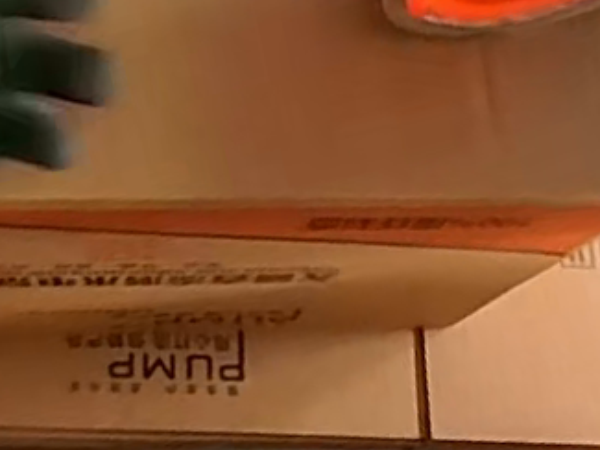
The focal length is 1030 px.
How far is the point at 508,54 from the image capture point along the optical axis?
1.292 ft

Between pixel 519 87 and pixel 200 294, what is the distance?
0.649 ft

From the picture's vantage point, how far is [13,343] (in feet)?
1.755

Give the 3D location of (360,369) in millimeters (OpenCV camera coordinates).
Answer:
(32, 80, 582)

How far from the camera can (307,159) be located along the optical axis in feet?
1.239

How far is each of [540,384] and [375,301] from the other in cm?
12.6

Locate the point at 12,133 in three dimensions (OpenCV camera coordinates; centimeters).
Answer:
(-9.4, -3.0, 32.9)

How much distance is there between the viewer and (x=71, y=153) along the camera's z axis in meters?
0.340

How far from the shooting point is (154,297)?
0.518 m

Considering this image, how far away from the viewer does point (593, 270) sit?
0.626 meters

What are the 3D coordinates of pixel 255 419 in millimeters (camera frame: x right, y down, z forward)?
(-24, 105, 559)

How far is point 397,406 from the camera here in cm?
57.9

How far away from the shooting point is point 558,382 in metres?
0.607

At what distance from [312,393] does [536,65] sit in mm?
244

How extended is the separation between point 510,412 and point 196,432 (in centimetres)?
17.5

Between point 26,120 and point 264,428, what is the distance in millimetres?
280

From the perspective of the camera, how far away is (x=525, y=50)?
1.296 feet

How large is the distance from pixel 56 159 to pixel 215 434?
255 millimetres
